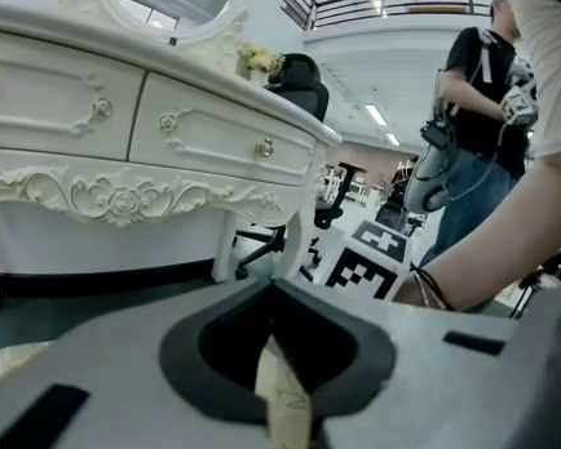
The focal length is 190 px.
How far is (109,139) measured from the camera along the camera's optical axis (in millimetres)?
170

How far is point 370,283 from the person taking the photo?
159mm

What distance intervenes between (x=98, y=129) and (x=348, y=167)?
0.970m

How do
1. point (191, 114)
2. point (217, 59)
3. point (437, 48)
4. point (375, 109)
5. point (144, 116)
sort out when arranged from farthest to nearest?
point (375, 109) > point (437, 48) > point (217, 59) > point (191, 114) > point (144, 116)

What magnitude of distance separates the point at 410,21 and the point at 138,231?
321.4 cm

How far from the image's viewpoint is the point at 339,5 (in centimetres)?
191.4

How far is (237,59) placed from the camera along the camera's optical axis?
532 millimetres

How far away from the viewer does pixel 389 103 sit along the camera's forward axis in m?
3.349

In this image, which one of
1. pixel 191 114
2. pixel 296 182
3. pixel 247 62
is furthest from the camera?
pixel 247 62

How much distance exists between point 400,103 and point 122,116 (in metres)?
4.672

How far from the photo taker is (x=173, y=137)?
22.3 cm

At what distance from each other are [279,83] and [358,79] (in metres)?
3.325

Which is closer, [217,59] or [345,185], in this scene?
[217,59]

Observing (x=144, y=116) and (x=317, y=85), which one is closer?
(x=144, y=116)

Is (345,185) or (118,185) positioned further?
(345,185)

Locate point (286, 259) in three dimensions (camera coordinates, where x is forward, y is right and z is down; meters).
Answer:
(0.609, 0.018, 0.110)

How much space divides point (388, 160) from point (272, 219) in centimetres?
616.4

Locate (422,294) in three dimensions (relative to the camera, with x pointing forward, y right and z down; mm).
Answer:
(170, 137, 75)

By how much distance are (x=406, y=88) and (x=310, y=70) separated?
3343 millimetres

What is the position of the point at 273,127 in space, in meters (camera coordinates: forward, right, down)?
(0.317, -0.012, -0.173)

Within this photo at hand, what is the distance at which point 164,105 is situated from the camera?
194mm

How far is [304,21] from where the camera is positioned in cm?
218.0

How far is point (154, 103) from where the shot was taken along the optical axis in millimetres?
185
